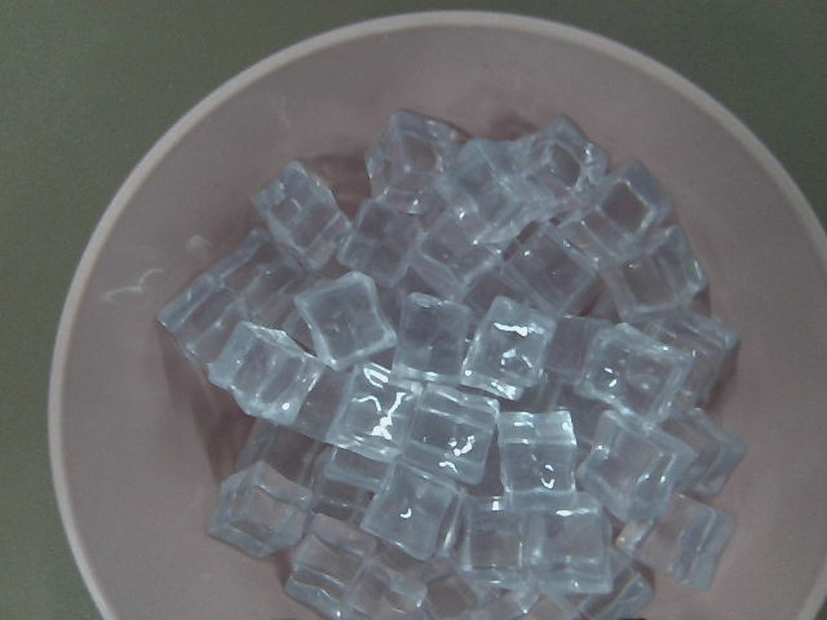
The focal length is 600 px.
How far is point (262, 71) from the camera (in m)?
0.14
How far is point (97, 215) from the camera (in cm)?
24.4
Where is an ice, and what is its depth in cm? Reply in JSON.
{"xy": [681, 543], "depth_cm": 17.6}
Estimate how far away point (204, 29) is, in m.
0.24
